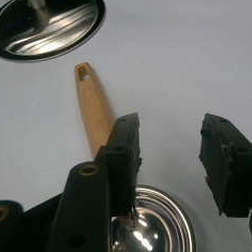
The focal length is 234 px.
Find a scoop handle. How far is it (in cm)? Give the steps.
Position in the image: (92, 104)
Edge pixels: (80, 112), (109, 104)
Size in pixels = √((109 - 80)² + (112 - 104)²) = 30 px
True size ≈ 2.5 cm
Depth = focal length × true size / size in pixels = 234 × 2.5 / 30 = 19.5 cm
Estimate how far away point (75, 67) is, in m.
0.22
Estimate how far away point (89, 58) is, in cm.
24.5
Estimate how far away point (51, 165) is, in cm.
18.5
